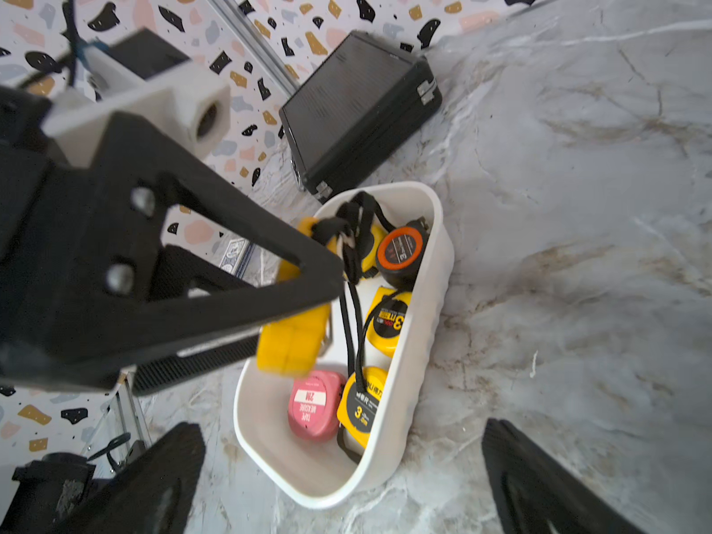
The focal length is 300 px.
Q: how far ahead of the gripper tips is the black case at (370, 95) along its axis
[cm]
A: 37.4 cm
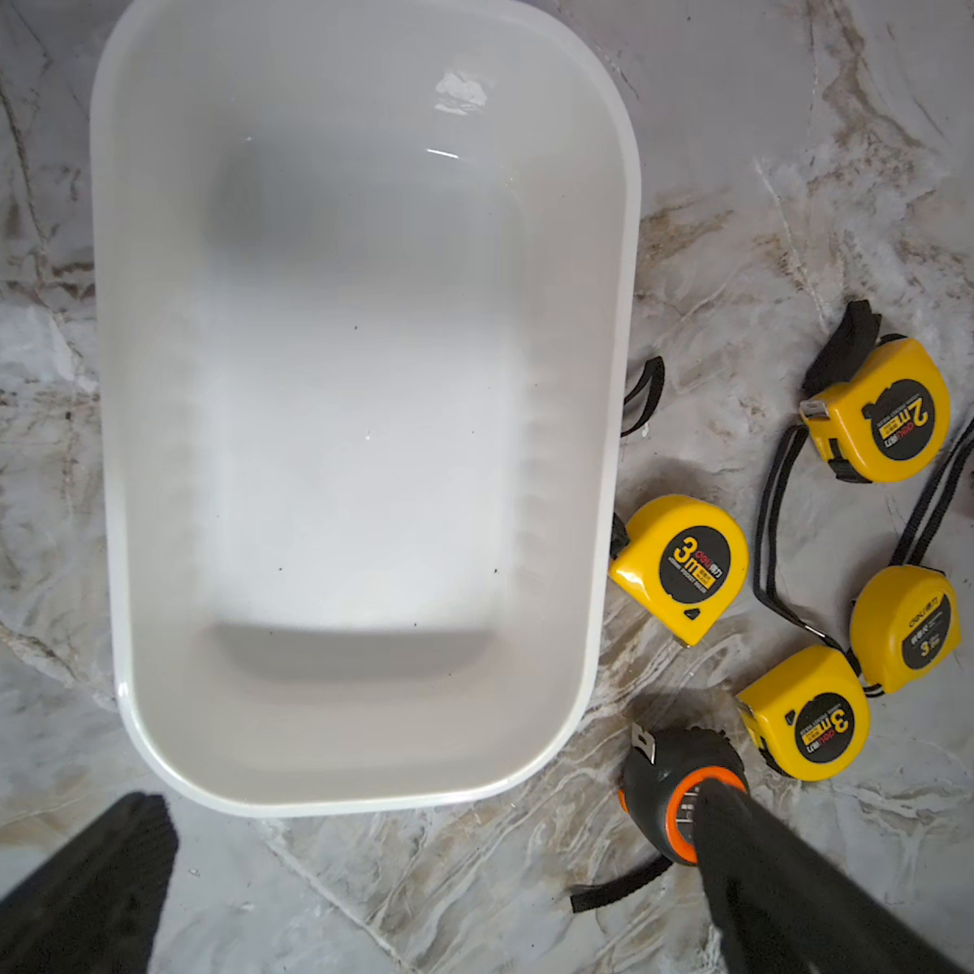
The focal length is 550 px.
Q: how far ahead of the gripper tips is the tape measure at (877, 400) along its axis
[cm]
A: 18.4 cm
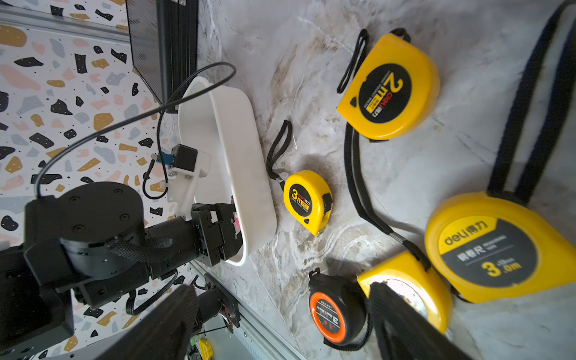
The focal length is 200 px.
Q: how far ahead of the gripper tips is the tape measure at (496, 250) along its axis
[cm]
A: 2.0 cm
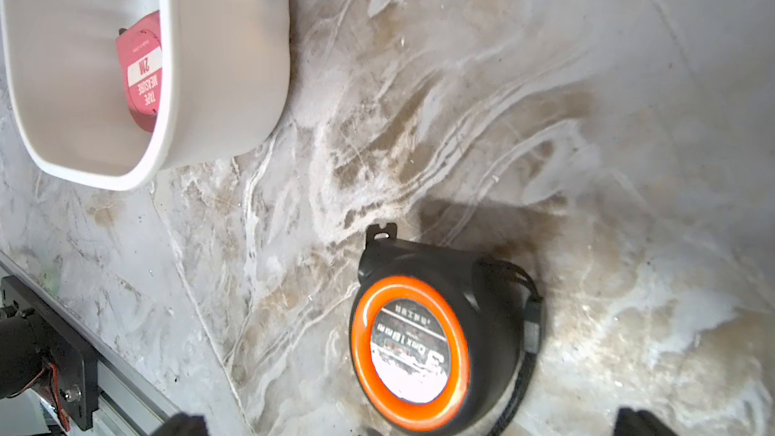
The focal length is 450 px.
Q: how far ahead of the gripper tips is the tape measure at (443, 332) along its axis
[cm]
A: 3.8 cm
